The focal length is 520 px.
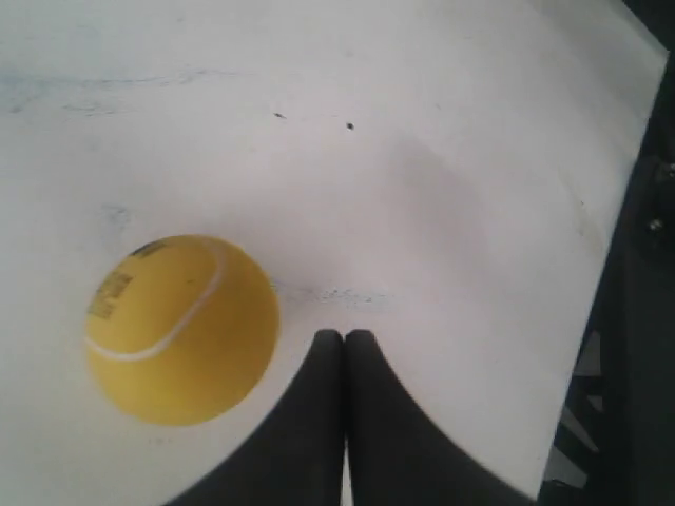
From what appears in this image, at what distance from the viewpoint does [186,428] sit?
0.178 metres

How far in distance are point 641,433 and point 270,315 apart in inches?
8.88

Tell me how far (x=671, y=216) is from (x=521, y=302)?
17.8 centimetres

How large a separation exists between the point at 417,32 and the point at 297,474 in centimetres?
33.0

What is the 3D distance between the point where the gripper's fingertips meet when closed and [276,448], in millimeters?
49

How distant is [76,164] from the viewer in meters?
0.202

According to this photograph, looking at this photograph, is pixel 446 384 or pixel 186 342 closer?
pixel 186 342

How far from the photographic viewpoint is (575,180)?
0.351 metres

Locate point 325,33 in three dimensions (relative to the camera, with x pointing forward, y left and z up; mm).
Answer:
(304, 6, 115)

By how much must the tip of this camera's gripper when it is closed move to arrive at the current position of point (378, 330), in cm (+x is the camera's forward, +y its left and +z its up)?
(11.0, -1.7, -1.3)

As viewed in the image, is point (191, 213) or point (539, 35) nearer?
point (191, 213)

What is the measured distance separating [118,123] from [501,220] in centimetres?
20.7

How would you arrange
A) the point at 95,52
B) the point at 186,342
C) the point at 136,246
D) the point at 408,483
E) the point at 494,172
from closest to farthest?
1. the point at 408,483
2. the point at 186,342
3. the point at 136,246
4. the point at 95,52
5. the point at 494,172

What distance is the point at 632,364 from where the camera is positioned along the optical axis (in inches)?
11.64

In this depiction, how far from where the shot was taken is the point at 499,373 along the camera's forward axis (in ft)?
0.819

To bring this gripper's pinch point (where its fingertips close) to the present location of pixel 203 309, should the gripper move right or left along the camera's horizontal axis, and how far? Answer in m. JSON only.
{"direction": "left", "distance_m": 0.040}

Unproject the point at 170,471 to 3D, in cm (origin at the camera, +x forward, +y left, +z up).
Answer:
(17.0, 5.3, -7.8)

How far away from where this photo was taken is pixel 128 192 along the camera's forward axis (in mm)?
206

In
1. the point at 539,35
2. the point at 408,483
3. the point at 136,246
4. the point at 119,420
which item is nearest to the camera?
the point at 408,483

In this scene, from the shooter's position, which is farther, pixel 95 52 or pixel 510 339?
pixel 510 339

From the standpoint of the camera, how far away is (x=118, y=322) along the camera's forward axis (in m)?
0.147

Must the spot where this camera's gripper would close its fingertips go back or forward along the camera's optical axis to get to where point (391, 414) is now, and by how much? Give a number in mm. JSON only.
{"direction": "back", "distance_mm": 39}

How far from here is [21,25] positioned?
8.59 inches

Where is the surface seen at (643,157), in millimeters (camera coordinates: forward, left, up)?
(406, -238, 56)

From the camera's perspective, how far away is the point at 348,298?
9.06 inches

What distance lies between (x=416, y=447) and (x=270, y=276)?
15.2 cm

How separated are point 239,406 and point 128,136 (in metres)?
0.118
